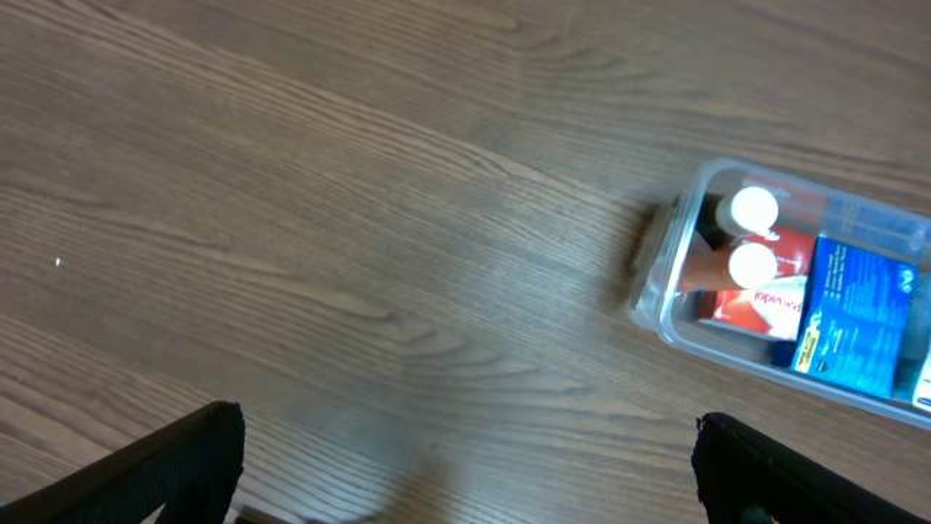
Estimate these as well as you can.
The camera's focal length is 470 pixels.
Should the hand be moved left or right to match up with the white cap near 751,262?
Right.

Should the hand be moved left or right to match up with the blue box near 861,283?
Right.

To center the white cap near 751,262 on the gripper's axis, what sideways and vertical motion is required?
Right: 178 mm; down: 57 mm.

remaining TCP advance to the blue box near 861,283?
About 259 mm.

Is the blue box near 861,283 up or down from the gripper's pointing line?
Down.

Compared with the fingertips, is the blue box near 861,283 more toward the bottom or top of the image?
Top.

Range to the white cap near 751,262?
About 295 mm.

